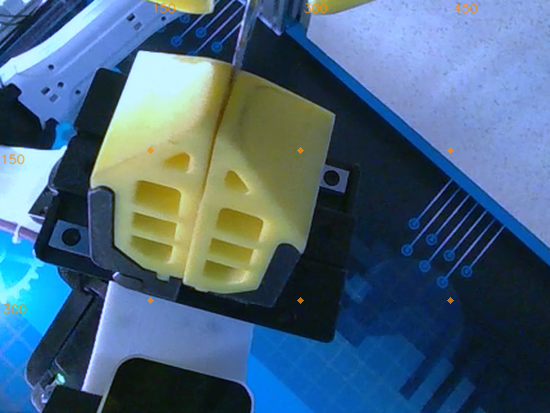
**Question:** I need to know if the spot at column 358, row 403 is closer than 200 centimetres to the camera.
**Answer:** Yes.

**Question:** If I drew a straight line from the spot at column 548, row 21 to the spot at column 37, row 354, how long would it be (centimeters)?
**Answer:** About 43.5 centimetres.

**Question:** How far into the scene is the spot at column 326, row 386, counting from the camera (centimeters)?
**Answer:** About 76.8 centimetres.

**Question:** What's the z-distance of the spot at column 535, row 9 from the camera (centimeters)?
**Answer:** About 39.9 centimetres.

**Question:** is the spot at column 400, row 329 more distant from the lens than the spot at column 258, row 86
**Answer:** Yes.

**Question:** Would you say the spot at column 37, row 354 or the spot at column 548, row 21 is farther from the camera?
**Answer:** The spot at column 548, row 21.

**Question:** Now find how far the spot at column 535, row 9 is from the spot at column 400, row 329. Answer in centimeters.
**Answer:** About 52.1 centimetres.

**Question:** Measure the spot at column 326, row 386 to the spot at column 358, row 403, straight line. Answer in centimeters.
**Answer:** About 5.4 centimetres.

